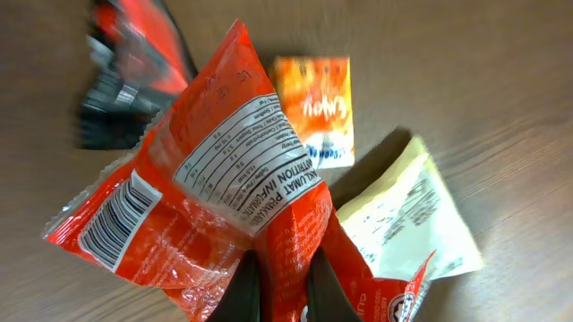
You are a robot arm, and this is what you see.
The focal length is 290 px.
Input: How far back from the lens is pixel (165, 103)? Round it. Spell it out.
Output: Seventeen centimetres
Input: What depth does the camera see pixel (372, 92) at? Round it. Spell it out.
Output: Twenty-four centimetres
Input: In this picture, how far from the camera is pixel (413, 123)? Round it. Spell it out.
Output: Twenty-five centimetres
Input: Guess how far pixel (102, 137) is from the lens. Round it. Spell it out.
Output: Seventeen centimetres
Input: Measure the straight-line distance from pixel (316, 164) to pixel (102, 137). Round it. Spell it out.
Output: Fourteen centimetres
